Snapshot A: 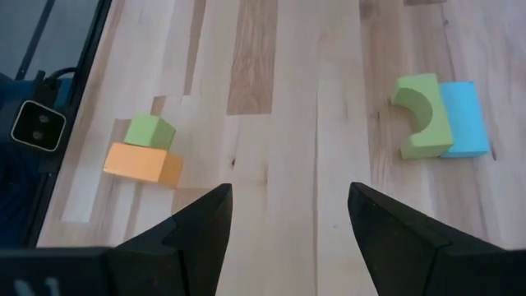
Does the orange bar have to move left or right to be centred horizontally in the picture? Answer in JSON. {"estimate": "right"}
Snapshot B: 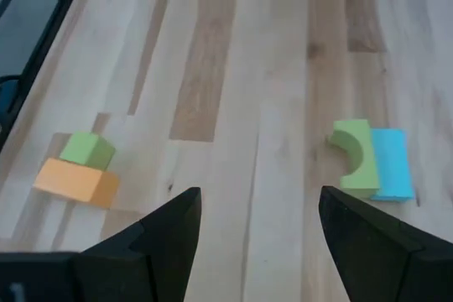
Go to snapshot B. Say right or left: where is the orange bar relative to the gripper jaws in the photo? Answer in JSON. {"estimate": "left"}
